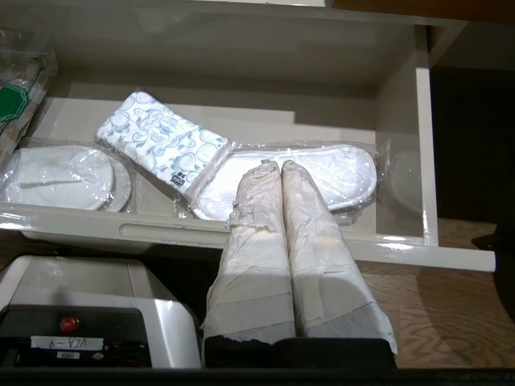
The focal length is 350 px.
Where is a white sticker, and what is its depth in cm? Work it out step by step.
Position in the image: (41, 342)
Edges: (31, 342), (103, 344)
Size in the image = √((103 − 31)² + (344 − 342)²) = 72 px
Physical size ≈ 12.7 cm
Depth = focal length × physical size / size in the image = 350 × 12.7 / 72 = 61.7 cm
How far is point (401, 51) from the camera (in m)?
0.454
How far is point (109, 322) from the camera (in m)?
0.610
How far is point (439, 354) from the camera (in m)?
0.829
